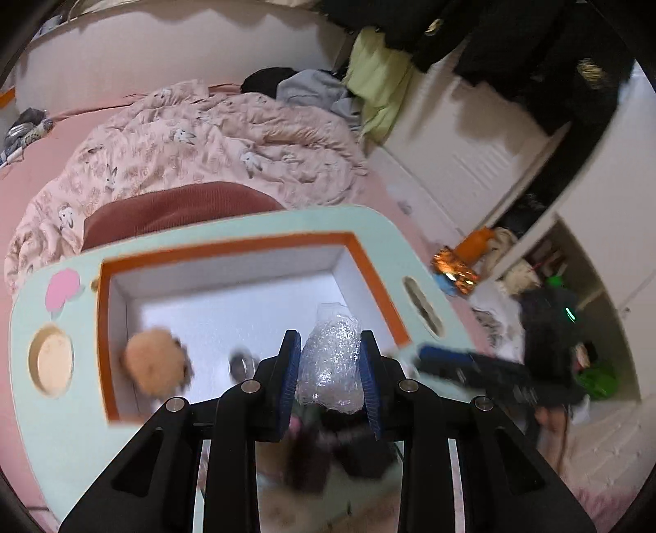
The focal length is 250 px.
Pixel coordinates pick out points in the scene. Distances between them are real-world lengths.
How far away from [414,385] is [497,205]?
31.26 inches

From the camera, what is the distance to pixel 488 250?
65.7 centimetres

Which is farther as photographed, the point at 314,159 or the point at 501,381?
the point at 314,159

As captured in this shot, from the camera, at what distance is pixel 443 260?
68.7 centimetres

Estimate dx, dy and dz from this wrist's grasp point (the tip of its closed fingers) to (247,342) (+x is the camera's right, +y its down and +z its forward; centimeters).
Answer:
(-7.5, 2.8, 9.3)

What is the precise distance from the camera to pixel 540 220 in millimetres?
477

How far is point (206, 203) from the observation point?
0.304m

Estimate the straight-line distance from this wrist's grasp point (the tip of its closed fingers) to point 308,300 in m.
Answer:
0.145

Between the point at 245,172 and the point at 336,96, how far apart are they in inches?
30.01

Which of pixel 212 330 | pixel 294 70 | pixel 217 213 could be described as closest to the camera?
pixel 212 330

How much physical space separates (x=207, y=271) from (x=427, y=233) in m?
0.820

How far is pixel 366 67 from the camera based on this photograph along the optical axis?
76.3 centimetres

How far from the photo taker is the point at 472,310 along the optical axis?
0.666 metres

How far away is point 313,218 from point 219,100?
91.2 centimetres

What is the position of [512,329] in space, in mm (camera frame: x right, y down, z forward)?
(583, 168, 622)

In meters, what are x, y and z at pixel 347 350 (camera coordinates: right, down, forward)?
(0.011, 0.039, 0.126)

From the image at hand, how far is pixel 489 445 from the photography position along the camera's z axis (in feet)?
0.151

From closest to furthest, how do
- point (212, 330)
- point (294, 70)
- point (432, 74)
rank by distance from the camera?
point (212, 330) < point (432, 74) < point (294, 70)

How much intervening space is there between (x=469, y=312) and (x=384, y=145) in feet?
2.470

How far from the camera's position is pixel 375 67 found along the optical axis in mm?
732

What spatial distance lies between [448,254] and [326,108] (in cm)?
85.0

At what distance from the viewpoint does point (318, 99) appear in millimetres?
958

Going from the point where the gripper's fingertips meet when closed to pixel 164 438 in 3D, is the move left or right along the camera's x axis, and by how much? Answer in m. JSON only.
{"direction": "left", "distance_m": 0.045}

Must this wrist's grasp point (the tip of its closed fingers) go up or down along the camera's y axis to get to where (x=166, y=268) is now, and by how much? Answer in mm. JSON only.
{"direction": "up", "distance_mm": 41}

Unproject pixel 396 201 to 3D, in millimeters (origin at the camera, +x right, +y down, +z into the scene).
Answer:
(272, -288, 932)

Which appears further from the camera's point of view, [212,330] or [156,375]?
[212,330]
